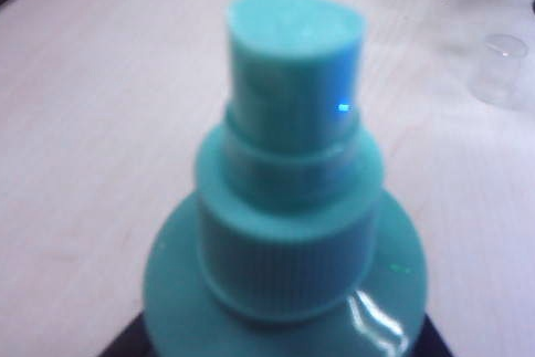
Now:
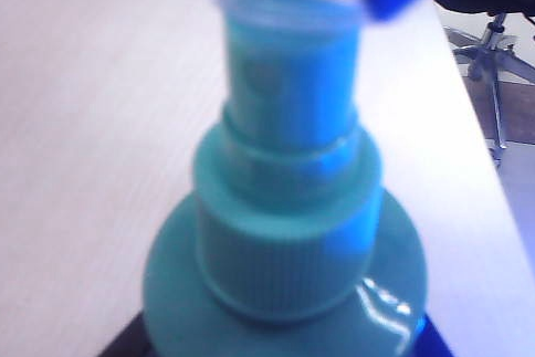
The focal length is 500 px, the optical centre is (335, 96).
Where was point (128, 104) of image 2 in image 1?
hidden
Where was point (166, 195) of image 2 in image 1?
hidden
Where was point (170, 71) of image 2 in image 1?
hidden
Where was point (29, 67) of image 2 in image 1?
[221, 43]
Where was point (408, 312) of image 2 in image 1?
moved
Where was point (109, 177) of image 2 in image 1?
hidden
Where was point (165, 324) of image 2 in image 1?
on the gripper
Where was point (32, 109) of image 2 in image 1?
[228, 78]
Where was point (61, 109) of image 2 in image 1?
hidden
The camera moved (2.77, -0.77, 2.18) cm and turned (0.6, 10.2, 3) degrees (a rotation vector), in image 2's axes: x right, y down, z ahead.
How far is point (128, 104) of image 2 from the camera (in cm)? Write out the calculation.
Same point in image 1: hidden, so can't triangulate
Depth: about 20.3 cm
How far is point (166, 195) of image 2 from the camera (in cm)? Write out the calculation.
Same point in image 1: hidden, so can't triangulate
Depth: about 17.3 cm
